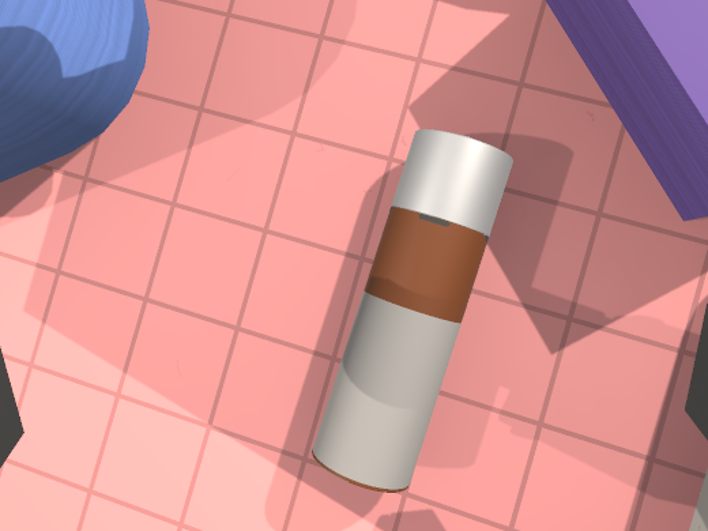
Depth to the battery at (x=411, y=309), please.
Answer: 12 cm
